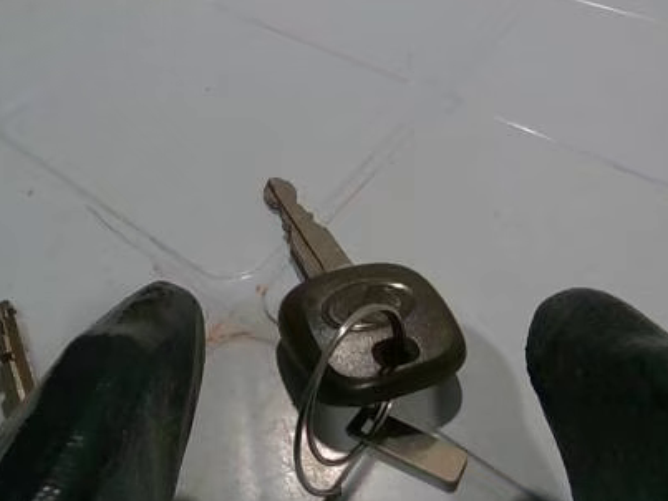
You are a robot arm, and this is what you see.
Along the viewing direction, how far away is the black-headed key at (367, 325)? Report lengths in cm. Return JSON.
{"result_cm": 12.1}
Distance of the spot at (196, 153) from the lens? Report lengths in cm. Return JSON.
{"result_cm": 18.1}
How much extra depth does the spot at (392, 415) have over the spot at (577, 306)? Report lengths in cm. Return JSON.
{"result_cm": 2.4}
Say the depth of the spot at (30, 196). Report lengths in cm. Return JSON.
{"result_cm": 16.5}
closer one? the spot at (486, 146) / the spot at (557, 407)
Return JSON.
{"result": "spot at (557, 407)"}
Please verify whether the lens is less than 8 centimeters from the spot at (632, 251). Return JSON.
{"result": false}
